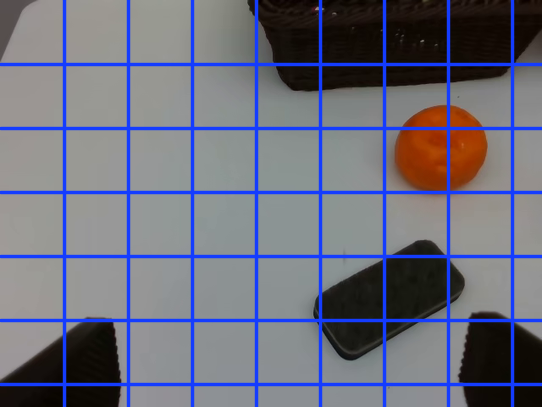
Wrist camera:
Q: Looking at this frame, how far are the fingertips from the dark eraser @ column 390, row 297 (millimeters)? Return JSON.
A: {"estimate_mm": 270}
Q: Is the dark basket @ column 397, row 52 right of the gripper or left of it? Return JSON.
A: {"estimate": "right"}
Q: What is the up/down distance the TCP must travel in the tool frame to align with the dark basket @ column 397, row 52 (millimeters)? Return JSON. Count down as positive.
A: {"down_mm": -20}
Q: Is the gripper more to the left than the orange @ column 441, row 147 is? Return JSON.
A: {"estimate": true}
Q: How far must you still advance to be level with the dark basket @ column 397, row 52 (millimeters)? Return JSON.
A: {"estimate_mm": 396}
